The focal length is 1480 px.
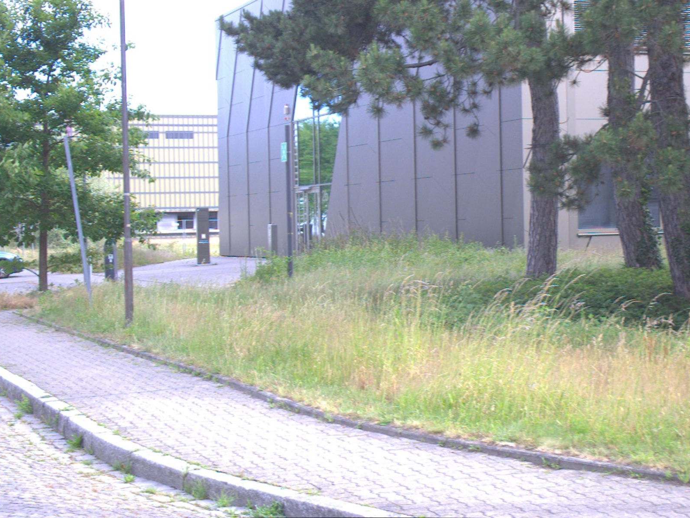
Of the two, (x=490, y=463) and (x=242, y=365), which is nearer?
(x=490, y=463)

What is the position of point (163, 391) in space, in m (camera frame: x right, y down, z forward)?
(-1.61, 1.17, 13.17)

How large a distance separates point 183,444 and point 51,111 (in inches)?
785

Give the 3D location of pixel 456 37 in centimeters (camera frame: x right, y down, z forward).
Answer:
(146, -287, 1926)

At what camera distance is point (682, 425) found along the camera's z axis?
9171 millimetres

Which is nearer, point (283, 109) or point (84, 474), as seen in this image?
point (84, 474)

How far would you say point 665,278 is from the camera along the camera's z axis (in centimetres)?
2494

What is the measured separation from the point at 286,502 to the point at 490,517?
4.14 feet

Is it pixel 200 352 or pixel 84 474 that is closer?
pixel 84 474

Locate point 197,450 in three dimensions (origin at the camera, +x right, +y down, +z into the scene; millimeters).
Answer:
(-1000, 1292, 10051)

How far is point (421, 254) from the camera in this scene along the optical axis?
35.0 metres

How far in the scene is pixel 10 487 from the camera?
363 inches

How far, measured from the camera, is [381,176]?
151 ft

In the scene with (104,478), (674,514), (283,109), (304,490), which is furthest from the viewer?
(283,109)

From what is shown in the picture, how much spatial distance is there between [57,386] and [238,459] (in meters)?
4.79

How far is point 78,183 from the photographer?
1120 inches

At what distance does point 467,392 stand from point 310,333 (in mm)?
5008

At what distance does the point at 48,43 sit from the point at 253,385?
62.3 feet

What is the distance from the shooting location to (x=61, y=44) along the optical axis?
2975 cm

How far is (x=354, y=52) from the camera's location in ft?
69.0

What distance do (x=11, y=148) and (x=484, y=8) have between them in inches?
486

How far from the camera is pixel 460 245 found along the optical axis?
117 feet

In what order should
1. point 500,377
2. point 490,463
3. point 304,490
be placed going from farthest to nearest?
point 500,377
point 490,463
point 304,490
